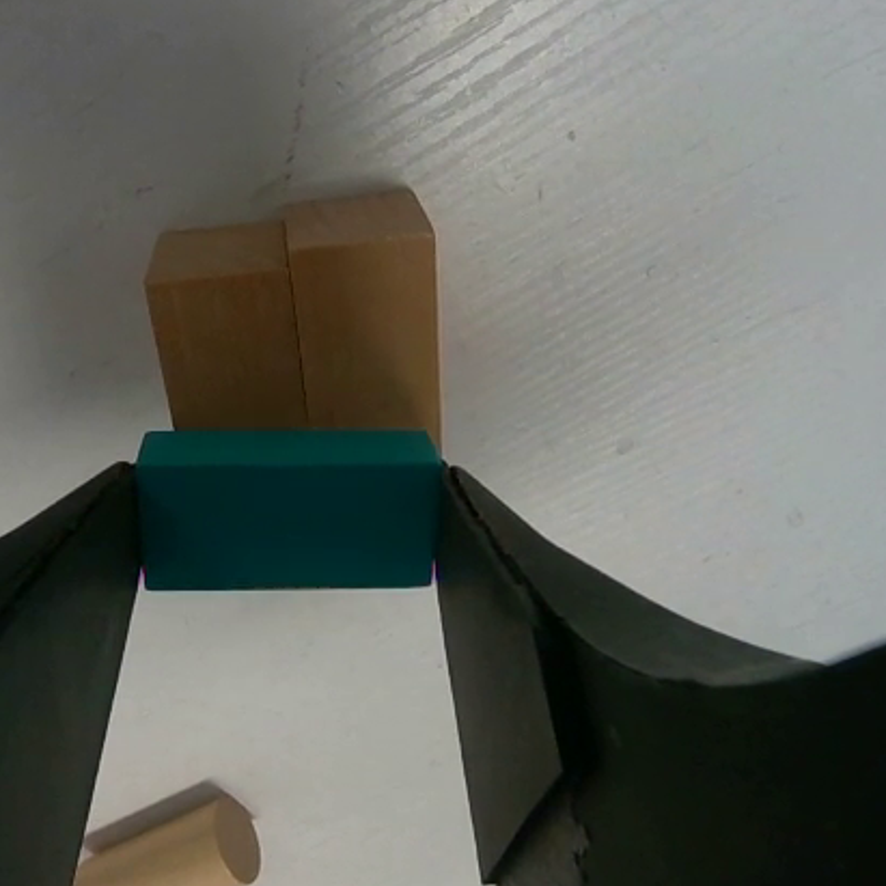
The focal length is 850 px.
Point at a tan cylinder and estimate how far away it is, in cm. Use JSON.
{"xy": [205, 850], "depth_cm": 23.0}
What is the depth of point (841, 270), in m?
0.177
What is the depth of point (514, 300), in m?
0.174
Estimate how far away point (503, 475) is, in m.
0.196
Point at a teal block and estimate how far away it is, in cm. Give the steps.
Pixel: (244, 509)
Endpoints: (288, 432), (288, 587)
Size in pixels = 587 - 432 = 155 px
Real size ≈ 2.6 cm
Depth = focal length * real size / size in pixels = 850 * 2.6 / 155 = 14.3 cm
